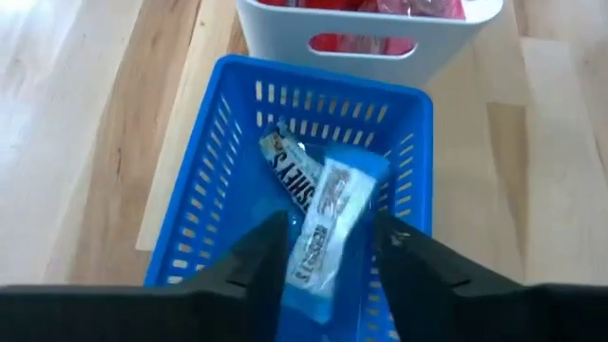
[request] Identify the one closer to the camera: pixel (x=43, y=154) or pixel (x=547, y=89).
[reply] Pixel (x=43, y=154) is in front.
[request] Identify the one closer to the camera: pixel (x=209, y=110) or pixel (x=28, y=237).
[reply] Pixel (x=209, y=110) is in front.
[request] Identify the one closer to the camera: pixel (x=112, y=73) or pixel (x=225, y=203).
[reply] Pixel (x=225, y=203) is in front.
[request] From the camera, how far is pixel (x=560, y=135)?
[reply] Pixel (x=560, y=135) sits about 9.0 inches away.
